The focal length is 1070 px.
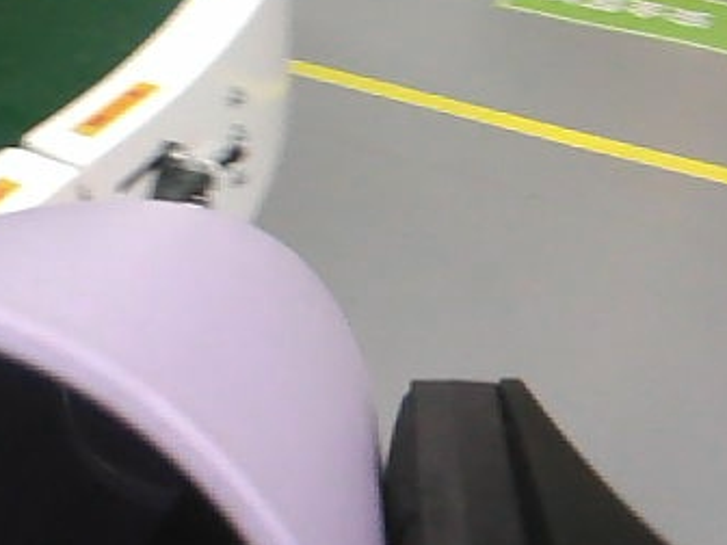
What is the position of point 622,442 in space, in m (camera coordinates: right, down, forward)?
(0.385, 0.252, 1.637)

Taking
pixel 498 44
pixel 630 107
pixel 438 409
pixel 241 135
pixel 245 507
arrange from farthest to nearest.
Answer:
pixel 498 44, pixel 630 107, pixel 241 135, pixel 438 409, pixel 245 507

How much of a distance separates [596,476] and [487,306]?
177.5cm

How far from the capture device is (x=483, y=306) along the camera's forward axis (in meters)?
1.86

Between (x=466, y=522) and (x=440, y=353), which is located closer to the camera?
(x=466, y=522)

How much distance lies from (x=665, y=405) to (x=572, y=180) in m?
0.60

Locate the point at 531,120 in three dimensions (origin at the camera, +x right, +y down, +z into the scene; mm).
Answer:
(365, -334, 2320)

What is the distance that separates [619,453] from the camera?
5.321 ft

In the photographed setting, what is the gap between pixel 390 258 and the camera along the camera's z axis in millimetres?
1955

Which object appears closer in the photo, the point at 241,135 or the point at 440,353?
the point at 241,135

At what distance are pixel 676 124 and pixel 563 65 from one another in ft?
1.06

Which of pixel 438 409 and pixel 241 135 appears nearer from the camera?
pixel 438 409

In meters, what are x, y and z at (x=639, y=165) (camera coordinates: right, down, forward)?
(0.565, -0.220, 2.190)

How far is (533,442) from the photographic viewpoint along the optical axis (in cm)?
10.2

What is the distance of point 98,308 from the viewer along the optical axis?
0.09 m

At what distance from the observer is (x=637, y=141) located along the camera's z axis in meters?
2.26

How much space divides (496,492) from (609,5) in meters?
2.81

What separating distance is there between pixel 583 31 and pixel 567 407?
4.170 feet

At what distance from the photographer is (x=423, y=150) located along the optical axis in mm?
2215

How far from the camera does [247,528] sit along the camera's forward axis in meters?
0.08

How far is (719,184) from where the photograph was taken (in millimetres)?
2144

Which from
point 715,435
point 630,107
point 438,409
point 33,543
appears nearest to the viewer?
point 438,409

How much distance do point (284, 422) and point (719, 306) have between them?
6.174 feet
